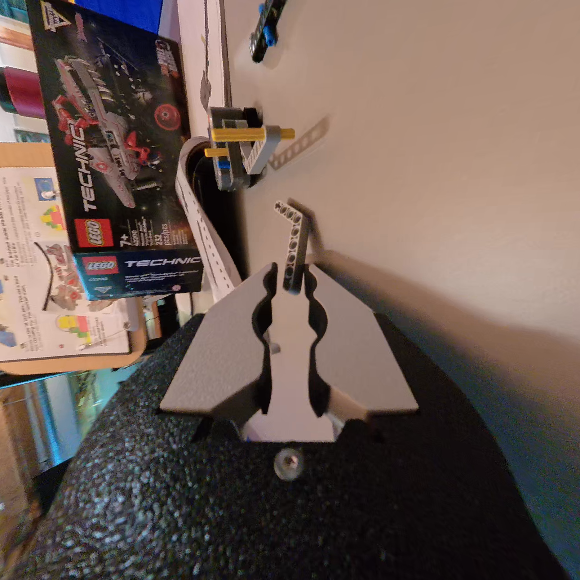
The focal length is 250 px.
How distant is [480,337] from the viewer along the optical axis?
8.2cm

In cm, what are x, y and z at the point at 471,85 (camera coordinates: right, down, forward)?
(5.4, -6.1, 7.5)

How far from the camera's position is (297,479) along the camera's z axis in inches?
1.90

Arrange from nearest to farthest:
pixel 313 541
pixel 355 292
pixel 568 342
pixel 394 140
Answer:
pixel 313 541, pixel 568 342, pixel 394 140, pixel 355 292

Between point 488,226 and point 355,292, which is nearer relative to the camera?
point 488,226

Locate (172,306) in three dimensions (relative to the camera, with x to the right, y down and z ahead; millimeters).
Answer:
(-655, 94, 1392)

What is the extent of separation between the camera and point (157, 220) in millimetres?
302

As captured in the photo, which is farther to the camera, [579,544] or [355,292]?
[355,292]

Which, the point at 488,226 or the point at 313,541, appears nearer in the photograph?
the point at 313,541

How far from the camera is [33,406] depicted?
483.7cm

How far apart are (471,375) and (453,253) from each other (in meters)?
0.04

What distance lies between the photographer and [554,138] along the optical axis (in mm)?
63

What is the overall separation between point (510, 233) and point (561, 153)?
20 millimetres

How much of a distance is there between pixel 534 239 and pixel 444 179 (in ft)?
0.10

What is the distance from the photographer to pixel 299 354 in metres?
0.18

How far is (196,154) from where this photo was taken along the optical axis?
20.9 cm

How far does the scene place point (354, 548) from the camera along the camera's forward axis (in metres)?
0.04

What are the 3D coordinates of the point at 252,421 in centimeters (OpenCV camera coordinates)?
(-4.2, 14.8, 27.8)

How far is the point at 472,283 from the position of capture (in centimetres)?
8.2

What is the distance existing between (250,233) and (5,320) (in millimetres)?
441

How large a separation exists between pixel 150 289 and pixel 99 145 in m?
0.17

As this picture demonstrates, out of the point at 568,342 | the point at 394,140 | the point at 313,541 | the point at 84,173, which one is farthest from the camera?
the point at 84,173

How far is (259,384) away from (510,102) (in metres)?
0.10
